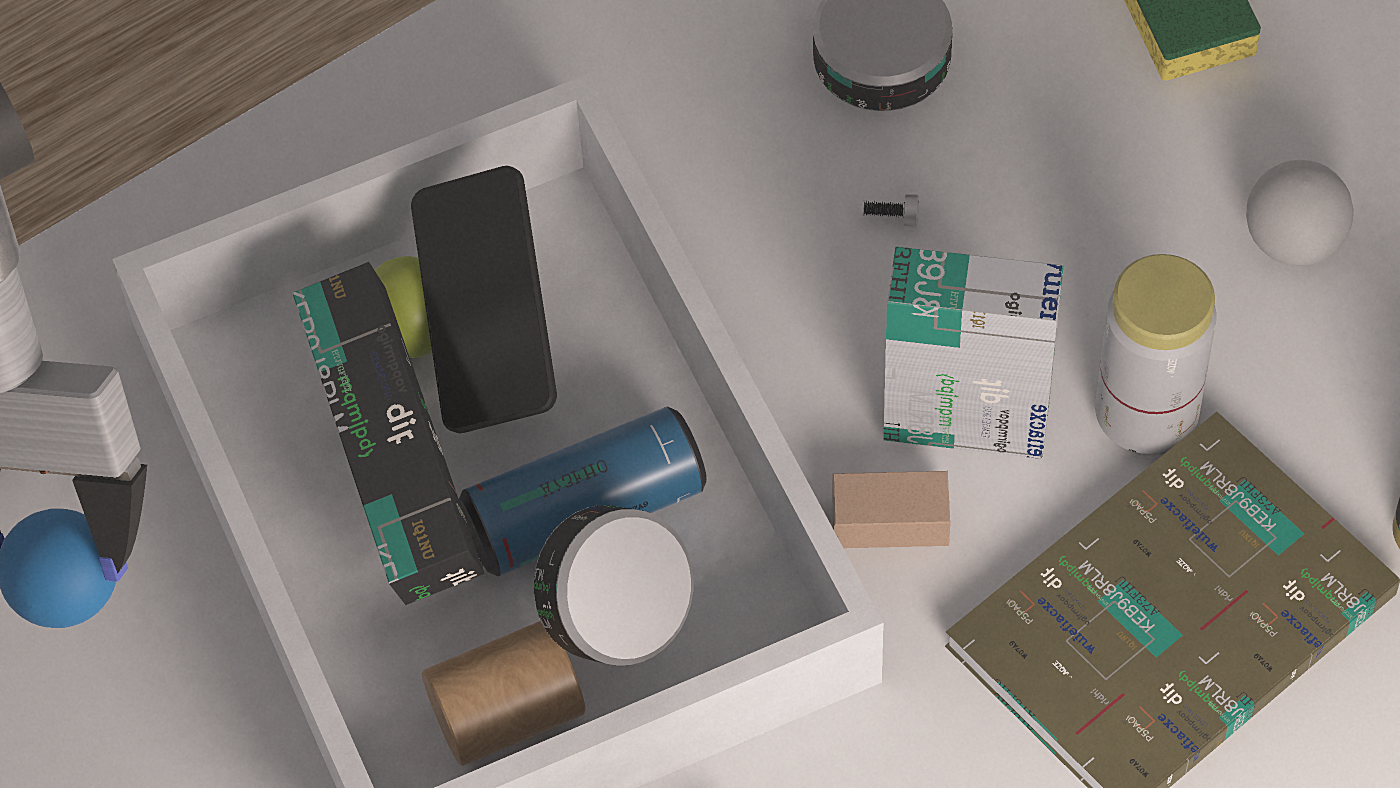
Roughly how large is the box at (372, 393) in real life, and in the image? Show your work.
Real span ≈ 19.5 cm
Opposite edges: (332, 276), (440, 590)
Apparent span = √((440 - 332)² + (590 - 276)²) = 332 px
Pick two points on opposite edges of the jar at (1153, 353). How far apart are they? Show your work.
Real span ≈ 5.9 cm
Opposite edges: (1103, 345), (1208, 362)
Apparent span = √((1208 - 1103)² + (362 - 345)²) = 106 px
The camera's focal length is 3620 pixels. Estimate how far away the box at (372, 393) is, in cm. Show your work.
Depth = focal length · real span / apparent span = 3620 · 19.5 / 332 = 212.6 cm
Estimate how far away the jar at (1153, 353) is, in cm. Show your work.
Depth = focal length · real span / apparent span = 3620 · 5.9 / 106 = 201.5 cm
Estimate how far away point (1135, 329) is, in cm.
197.7
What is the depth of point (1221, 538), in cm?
203.7
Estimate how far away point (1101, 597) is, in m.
2.020
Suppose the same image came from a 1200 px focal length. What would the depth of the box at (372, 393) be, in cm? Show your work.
Depth = focal length · real span / apparent span = 1200 · 19.5 / 332 = 70.5 cm
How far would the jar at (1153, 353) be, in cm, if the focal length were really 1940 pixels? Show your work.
Depth = focal length · real span / apparent span = 1940 · 5.9 / 106 = 108.0 cm
